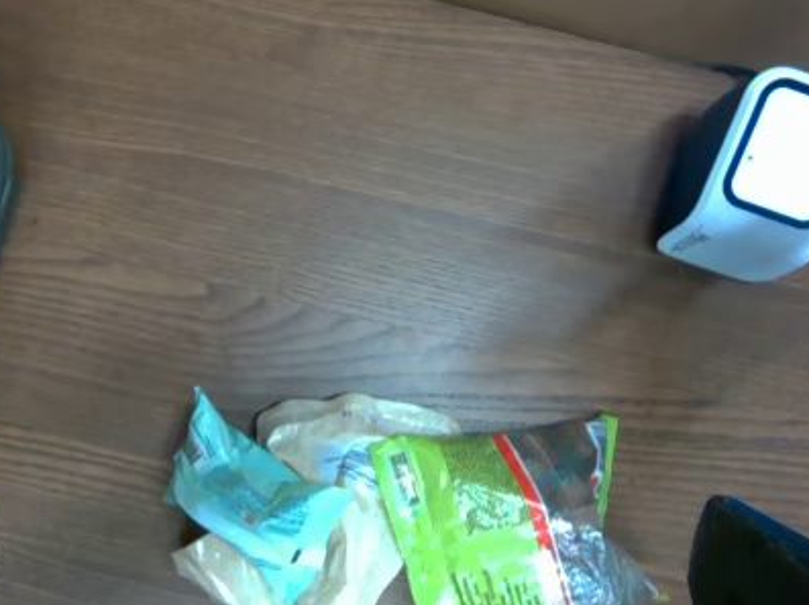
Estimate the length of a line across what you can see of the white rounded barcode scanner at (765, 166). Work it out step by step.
Physical size ≈ 13.7 cm
Edges: (721, 271), (806, 73)
Apparent size = √((806 - 721)² + (271 - 73)²) = 215 px
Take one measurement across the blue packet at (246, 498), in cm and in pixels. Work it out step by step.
Physical size ≈ 10.2 cm
Edges: (177, 451), (322, 550)
Apparent size = √((322 - 177)² + (550 - 451)²) = 176 px
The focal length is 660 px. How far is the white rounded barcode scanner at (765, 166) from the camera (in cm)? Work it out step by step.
Distance = focal length · physical size / apparent size = 660 · 13.7 / 215 = 42.1 cm
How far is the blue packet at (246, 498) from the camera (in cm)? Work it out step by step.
Distance = focal length · physical size / apparent size = 660 · 10.2 / 176 = 38.2 cm
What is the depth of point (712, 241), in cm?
44.6
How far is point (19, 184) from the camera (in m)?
0.462
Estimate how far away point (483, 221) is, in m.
0.482
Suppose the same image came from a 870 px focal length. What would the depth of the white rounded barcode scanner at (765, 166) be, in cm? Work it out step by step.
Distance = focal length · physical size / apparent size = 870 · 13.7 / 215 = 55.4 cm
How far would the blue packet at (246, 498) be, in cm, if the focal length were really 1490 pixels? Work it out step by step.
Distance = focal length · physical size / apparent size = 1490 · 10.2 / 176 = 86.4 cm
